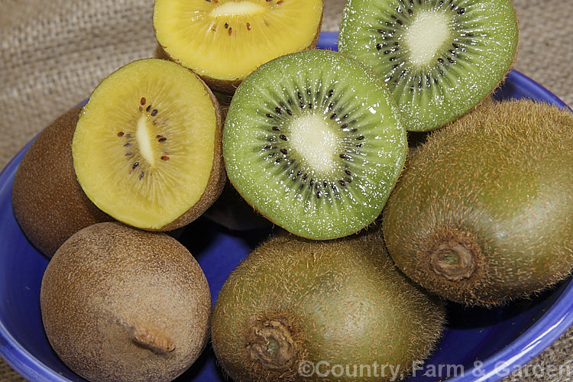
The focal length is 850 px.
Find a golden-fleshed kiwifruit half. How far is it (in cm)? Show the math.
Position in the image: (151, 145)
Endpoints: (145, 59), (156, 229)
Apparent span = √((156 − 145)² + (229 − 59)²) = 170 px
Physical span ≈ 4.7 cm
Distance = focal length × physical span ÷ apparent span = 850 × 4.7 ÷ 170 = 23.5 cm
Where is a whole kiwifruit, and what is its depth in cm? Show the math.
Position in the image: (52, 188)
Endpoints: (50, 257), (56, 118)
Apparent span = √((56 − 50)² + (257 − 118)²) = 139 px
Physical span ≈ 4.2 cm
Distance = focal length × physical span ÷ apparent span = 850 × 4.2 ÷ 139 = 25.7 cm
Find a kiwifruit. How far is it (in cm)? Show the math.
Position in the image: (315, 143)
Endpoints: (275, 59), (354, 231)
Apparent span = √((354 − 275)² + (231 − 59)²) = 189 px
Physical span ≈ 5.2 cm
Distance = focal length × physical span ÷ apparent span = 850 × 5.2 ÷ 189 = 23.4 cm
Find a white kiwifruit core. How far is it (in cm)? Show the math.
Position in the image: (315, 141)
Endpoints: (299, 117), (331, 169)
Apparent span = √((331 − 299)² + (169 − 117)²) = 61 px
Physical span ≈ 1.7 cm
Distance = focal length × physical span ÷ apparent span = 850 × 1.7 ÷ 61 = 23.7 cm
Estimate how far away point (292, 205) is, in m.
0.233
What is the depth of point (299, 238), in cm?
23.8
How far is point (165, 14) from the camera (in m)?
0.247
